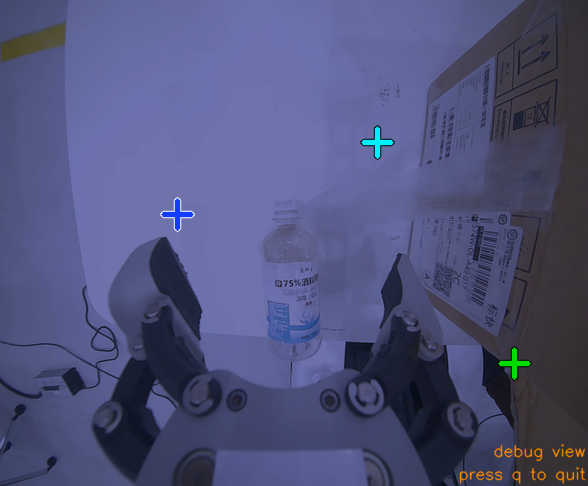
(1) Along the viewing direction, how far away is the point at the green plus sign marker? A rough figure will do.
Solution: The point at the green plus sign marker sits about 13 cm away.
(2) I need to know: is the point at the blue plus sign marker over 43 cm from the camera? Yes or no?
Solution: no
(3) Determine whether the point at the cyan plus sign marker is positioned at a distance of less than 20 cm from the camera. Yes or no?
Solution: no
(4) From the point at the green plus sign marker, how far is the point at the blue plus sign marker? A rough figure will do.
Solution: Close to 35 cm.
